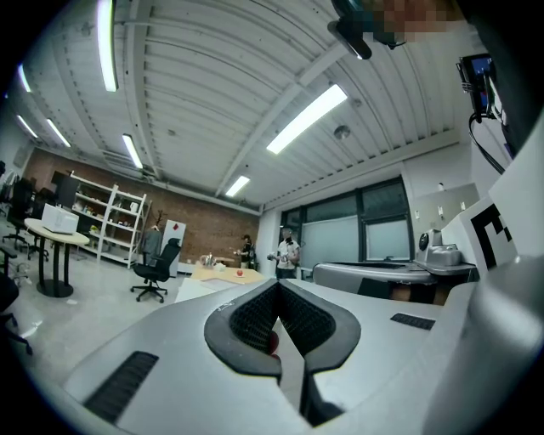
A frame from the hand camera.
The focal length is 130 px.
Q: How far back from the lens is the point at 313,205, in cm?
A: 353.6 cm
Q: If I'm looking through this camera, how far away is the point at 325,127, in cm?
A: 156.9 cm
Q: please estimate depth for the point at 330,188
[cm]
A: 268.2 cm
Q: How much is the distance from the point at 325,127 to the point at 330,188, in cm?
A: 137.2 cm
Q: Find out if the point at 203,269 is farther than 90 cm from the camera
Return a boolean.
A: True
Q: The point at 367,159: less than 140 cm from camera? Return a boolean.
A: False
